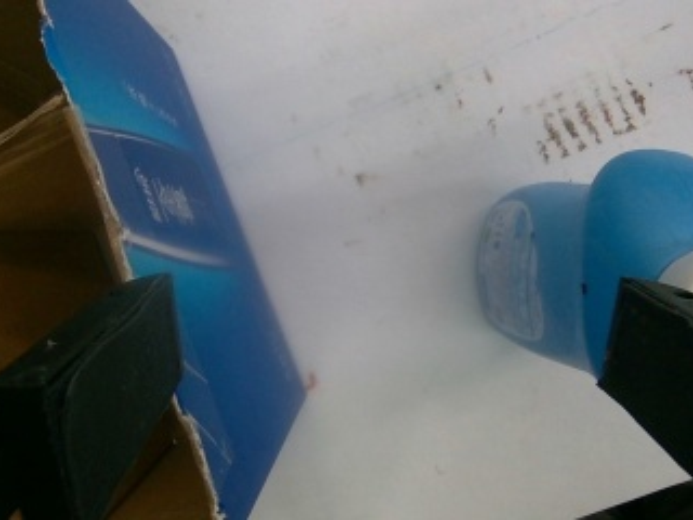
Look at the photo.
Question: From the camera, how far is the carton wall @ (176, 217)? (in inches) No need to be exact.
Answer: 8

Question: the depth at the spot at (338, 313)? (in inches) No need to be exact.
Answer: 12

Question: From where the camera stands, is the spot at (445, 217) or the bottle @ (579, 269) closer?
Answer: bottle @ (579, 269)

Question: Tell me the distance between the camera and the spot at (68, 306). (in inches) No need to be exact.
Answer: 10

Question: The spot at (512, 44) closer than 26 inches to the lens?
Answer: Yes.

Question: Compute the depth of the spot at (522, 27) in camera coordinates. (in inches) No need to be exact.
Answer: 12

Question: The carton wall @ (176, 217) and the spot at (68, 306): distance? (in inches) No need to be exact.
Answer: 4

